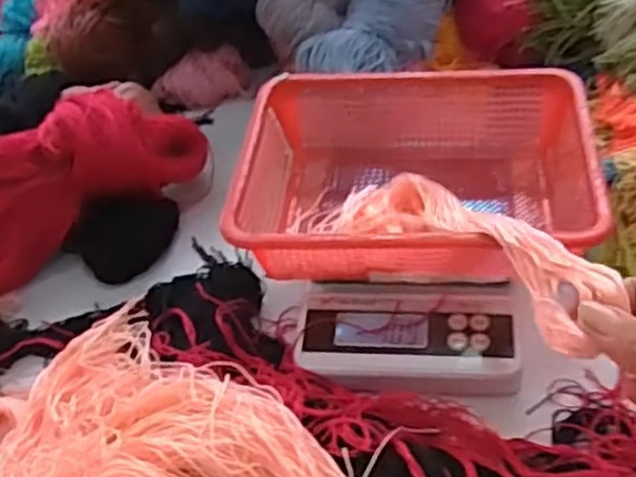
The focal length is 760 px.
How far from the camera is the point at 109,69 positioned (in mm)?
785

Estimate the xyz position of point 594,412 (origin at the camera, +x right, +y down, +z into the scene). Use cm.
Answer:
(17.5, 11.0, 47.6)

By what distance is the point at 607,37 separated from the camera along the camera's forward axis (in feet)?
2.19

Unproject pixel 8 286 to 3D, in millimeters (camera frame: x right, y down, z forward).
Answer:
(-240, 37, 606)

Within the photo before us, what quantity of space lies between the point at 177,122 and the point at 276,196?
131 mm

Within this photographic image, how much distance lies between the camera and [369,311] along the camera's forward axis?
527mm

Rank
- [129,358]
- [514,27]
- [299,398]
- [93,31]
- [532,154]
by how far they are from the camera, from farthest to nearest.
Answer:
[93,31], [514,27], [532,154], [129,358], [299,398]

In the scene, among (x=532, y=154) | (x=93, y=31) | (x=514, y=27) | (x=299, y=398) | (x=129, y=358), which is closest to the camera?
(x=299, y=398)

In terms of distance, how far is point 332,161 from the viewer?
62.6cm

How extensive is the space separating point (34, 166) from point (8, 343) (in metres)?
0.14

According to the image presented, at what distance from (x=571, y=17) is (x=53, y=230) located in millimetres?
478

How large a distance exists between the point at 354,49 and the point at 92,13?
28.7 centimetres

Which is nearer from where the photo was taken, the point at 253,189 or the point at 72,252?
the point at 253,189

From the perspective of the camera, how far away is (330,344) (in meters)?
0.52

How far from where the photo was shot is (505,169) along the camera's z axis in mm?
593

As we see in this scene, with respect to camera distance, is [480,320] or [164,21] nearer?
[480,320]

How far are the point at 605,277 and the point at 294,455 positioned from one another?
0.19 meters

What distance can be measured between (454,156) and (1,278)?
1.209 ft

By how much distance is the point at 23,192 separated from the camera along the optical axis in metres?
0.60

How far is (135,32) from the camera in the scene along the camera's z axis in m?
0.77

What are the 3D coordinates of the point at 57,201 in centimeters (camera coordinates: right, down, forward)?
(-20.4, -3.0, 60.5)

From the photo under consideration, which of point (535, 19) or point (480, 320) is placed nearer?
point (480, 320)

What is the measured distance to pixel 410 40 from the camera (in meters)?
0.66
